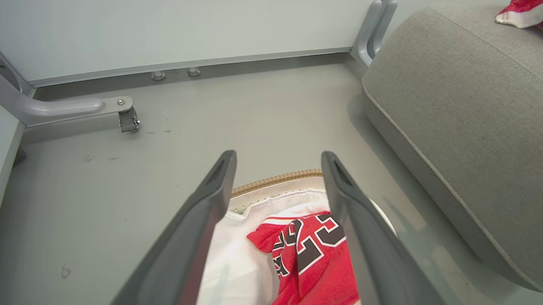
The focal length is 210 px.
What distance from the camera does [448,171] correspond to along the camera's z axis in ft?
1.316

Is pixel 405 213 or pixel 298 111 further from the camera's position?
pixel 298 111

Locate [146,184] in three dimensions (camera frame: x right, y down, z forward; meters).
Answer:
(-0.264, 0.067, 0.452)

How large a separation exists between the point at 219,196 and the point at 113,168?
0.497m

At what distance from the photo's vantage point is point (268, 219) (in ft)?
1.219

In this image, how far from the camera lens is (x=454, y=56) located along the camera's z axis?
351 millimetres

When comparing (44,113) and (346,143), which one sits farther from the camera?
(346,143)

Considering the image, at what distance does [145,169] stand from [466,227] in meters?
0.678

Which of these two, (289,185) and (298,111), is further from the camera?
(298,111)

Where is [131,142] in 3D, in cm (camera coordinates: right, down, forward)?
(-33.1, -2.3, 49.9)

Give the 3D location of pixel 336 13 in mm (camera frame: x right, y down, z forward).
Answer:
(193, -413, 606)

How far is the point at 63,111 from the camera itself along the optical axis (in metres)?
0.417

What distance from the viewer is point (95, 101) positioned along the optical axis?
0.443 metres

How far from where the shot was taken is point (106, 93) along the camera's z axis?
56.9 centimetres

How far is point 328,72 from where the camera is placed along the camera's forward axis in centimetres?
75.9

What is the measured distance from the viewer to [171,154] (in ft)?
1.632

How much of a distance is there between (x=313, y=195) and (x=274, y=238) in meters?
0.097

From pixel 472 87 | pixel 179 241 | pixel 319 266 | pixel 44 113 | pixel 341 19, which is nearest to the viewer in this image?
pixel 179 241

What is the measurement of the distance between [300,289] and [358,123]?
51.1 centimetres

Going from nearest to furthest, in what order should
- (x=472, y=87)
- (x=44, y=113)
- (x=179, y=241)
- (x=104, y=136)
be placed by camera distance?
(x=179, y=241), (x=472, y=87), (x=44, y=113), (x=104, y=136)

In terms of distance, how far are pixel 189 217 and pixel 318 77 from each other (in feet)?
2.453

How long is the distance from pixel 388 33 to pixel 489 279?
30.29 inches

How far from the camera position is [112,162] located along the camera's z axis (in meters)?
0.466
